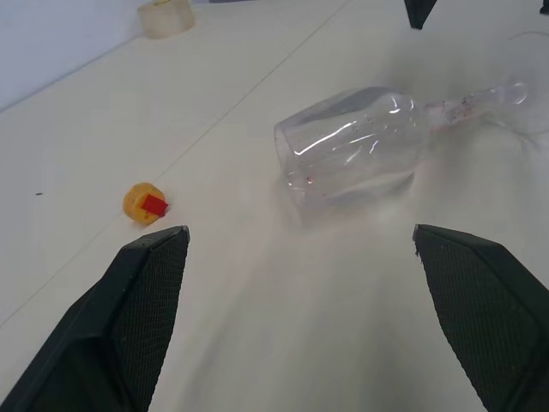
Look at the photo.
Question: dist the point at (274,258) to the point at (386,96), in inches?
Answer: 5.0 in

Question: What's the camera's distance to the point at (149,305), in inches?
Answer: 2.8 in

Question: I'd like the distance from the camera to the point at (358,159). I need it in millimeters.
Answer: 213 mm

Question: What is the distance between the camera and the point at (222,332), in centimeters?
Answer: 18.4 cm

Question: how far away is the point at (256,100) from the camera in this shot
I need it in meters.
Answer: 0.365 m

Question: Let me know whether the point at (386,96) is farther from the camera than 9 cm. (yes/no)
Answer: yes

